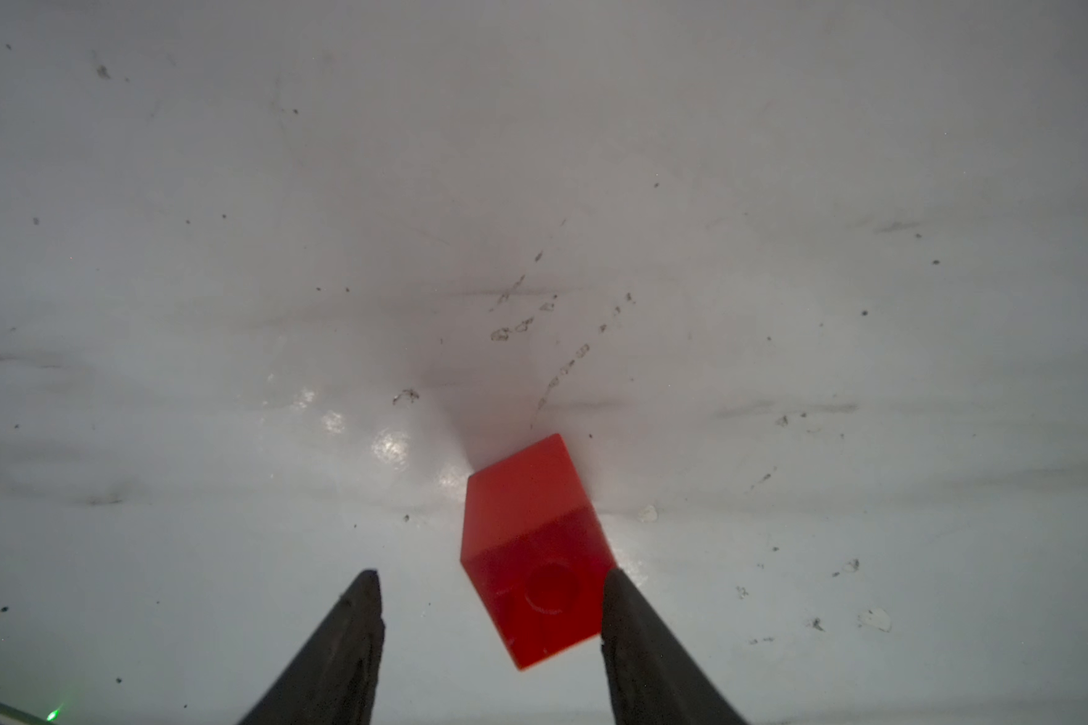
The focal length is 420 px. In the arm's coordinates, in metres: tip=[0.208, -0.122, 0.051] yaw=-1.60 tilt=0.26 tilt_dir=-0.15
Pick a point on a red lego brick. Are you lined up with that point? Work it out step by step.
Red lego brick: pixel (538, 561)
Going straight down, the gripper lands at: (495, 595)
Gap right in the picture ≈ 0.010 m
Gap up in the picture ≈ 0.009 m
Picture right, in the arm's axes = (cos(yaw), sin(yaw)) = (cos(-1.60), sin(-1.60)) = (-0.029, -1.000)
Picture up, in the arm's axes = (-sin(yaw), cos(yaw)) = (1.000, -0.029)
Move = gap right * picture right + gap up * picture up = 0.010 * (-0.029, -1.000) + 0.009 * (1.000, -0.029) = (0.009, -0.010) m
Goal = tip + move = (0.208, -0.122) + (0.009, -0.010) = (0.217, -0.132) m
Distance to move = sqrt(0.009^2 + (-0.010)^2) = 0.013 m
Lined up (within 0.02 m)? 0.013 < 0.02, so yes
